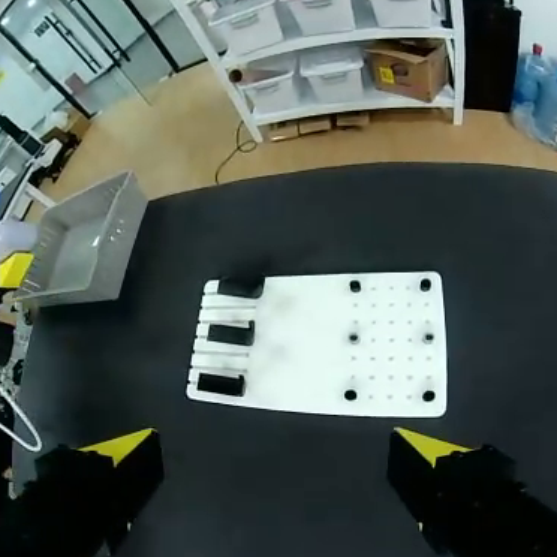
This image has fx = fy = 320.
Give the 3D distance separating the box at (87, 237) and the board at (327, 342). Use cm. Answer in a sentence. The distance is about 58.2 cm.
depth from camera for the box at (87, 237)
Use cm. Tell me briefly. 58.6 cm.
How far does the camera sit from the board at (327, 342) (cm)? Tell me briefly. Looks like 34.1 cm.
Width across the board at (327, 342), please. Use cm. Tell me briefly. 15.9 cm
